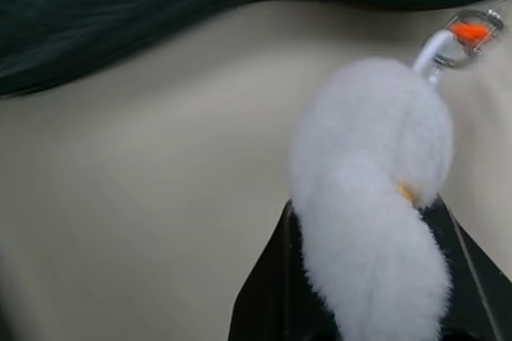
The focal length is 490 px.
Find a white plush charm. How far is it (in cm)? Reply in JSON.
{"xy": [372, 153], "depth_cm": 7.0}
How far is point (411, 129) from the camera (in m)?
0.074
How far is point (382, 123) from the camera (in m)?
0.073
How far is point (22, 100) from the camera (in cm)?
15.1
